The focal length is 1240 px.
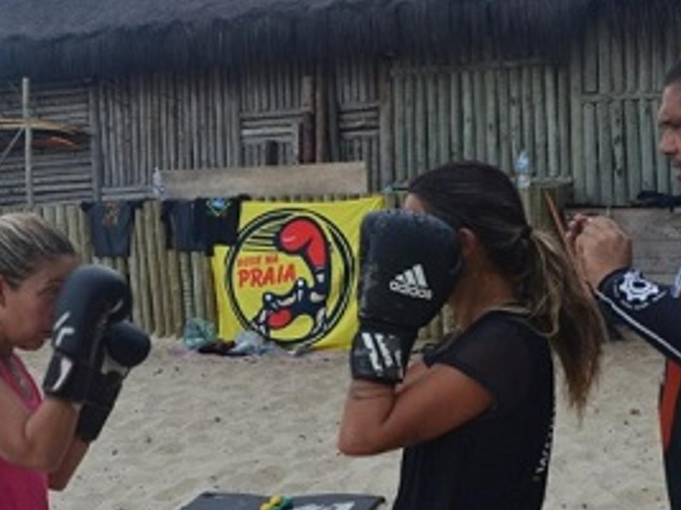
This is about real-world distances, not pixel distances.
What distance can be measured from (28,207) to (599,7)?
652 cm

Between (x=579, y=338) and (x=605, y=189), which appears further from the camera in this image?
(x=605, y=189)

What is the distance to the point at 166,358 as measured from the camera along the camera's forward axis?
1078 cm

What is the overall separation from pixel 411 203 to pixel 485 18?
11403mm

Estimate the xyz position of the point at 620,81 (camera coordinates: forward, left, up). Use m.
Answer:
(13.28, -2.97, 1.84)

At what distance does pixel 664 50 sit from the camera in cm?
1316

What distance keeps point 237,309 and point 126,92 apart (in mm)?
5567

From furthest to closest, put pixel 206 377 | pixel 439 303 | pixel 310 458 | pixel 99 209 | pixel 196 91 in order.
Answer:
pixel 196 91
pixel 99 209
pixel 206 377
pixel 310 458
pixel 439 303

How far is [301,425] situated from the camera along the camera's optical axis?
26.4 ft

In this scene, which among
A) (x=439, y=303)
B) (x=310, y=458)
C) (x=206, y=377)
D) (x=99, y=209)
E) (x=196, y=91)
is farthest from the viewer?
(x=196, y=91)

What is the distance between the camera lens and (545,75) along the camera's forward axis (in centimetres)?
1359

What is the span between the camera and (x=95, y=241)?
39.0 ft

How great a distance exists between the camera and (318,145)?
14.7 meters

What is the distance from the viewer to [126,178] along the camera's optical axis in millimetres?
15959

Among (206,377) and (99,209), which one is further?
(99,209)

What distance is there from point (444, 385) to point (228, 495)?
4338 mm

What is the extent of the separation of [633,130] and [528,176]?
1.26m

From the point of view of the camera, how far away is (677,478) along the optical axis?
87.9 inches

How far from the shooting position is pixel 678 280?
7.95ft

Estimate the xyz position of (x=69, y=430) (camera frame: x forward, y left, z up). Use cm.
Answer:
(238, 53, -34)

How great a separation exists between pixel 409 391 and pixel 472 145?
12.0 metres

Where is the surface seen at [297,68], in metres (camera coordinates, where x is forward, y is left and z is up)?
(14.90, 0.52, 2.23)
